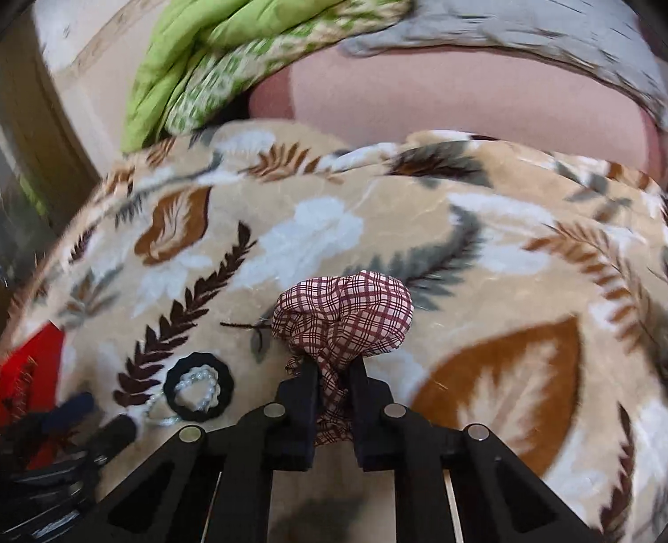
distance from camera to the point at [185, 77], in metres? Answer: 0.388 metres
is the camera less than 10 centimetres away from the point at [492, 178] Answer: no
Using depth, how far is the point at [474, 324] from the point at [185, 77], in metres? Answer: 0.626 metres
